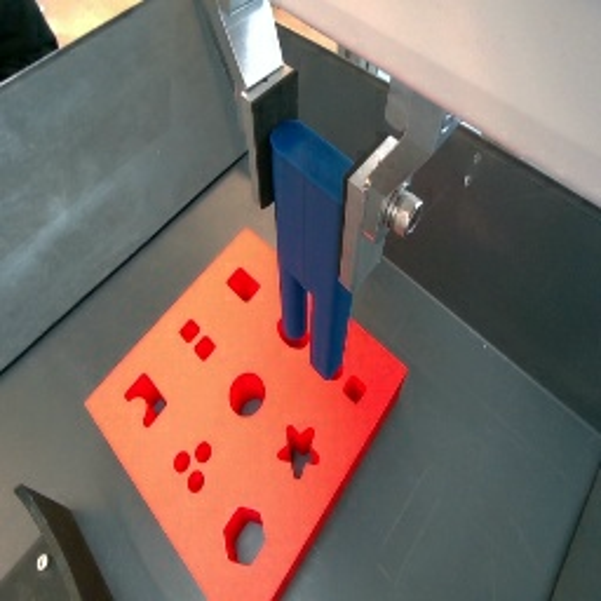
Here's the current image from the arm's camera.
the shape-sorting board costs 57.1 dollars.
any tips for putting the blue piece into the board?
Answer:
line it up with its matching holes, then lower it gently
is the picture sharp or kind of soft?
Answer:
it's a bit soft and low-res, but the main objects are still easy to make out.
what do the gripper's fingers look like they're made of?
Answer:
mostly shiny metal
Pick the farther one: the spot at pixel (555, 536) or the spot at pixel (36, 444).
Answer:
The spot at pixel (36, 444)
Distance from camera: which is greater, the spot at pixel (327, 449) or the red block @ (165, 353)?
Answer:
The red block @ (165, 353)
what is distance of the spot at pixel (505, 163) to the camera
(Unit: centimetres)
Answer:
32.2 centimeters
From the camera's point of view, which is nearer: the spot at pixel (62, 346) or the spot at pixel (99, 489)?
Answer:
The spot at pixel (99, 489)
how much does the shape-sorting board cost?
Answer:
it costs 57.1 dollars.
